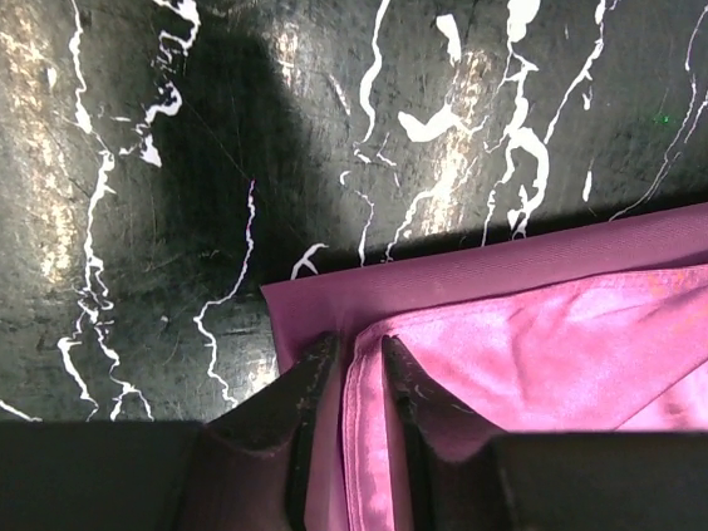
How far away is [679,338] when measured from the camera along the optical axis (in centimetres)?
19.9

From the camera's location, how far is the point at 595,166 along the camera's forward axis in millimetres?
149

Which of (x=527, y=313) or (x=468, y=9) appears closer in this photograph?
(x=468, y=9)

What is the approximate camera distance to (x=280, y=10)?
10.2 cm

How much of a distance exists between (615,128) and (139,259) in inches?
5.43

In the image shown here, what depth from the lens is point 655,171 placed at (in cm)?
15.8

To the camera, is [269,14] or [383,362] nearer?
[269,14]

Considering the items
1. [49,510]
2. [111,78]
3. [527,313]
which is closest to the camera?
[49,510]

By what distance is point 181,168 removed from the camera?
11.2 cm

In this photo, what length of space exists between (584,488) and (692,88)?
15.9cm

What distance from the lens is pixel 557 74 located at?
0.129 metres

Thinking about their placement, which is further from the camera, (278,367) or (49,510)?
(278,367)

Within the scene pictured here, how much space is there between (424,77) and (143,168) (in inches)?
2.69

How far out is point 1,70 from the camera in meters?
0.093

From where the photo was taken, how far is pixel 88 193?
109 mm

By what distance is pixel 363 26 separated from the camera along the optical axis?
0.109 m

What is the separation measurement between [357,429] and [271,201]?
8.5 centimetres

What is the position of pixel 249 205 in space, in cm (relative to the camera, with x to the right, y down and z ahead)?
(-2.6, -1.5, 12.2)

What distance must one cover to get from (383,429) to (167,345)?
0.265 ft

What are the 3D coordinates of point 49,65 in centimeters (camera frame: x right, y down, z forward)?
(-5.8, -3.8, 9.5)

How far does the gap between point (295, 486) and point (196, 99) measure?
8.1 cm

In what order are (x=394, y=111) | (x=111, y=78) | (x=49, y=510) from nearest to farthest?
(x=49, y=510)
(x=111, y=78)
(x=394, y=111)

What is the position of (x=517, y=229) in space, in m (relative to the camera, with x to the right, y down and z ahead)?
(0.051, -0.011, 0.152)
